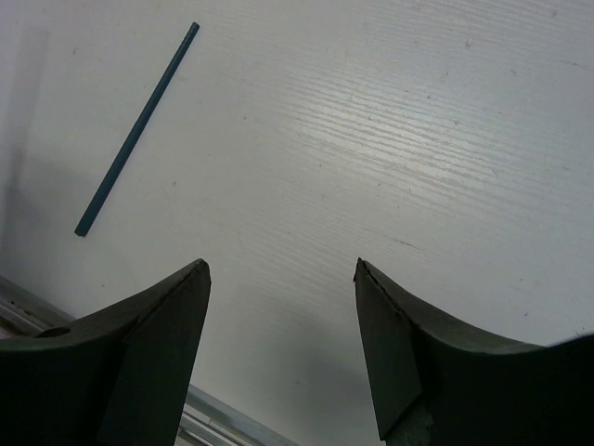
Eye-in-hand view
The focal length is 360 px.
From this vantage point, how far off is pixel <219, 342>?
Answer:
Close to 26.4 centimeters.
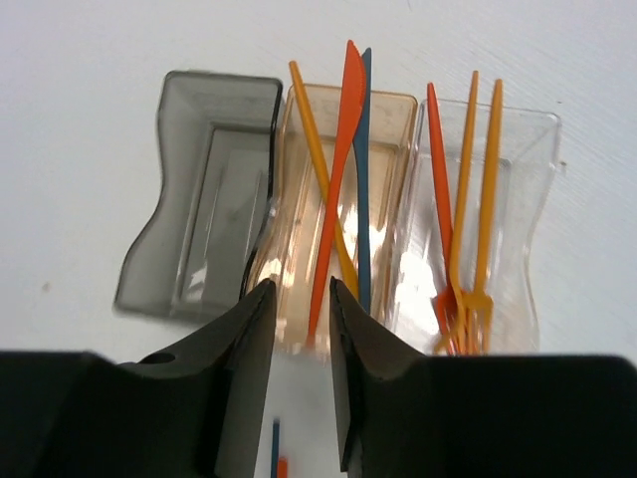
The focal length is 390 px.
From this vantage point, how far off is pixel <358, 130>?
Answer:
Close to 24.0 centimeters.
